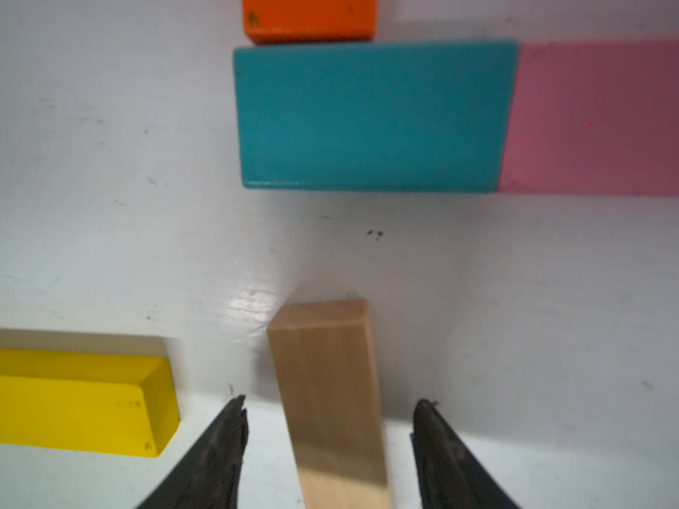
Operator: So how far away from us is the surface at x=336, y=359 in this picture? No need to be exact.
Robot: 75mm.
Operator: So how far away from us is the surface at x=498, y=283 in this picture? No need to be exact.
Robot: 87mm.
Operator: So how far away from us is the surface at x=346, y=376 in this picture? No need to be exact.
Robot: 76mm.
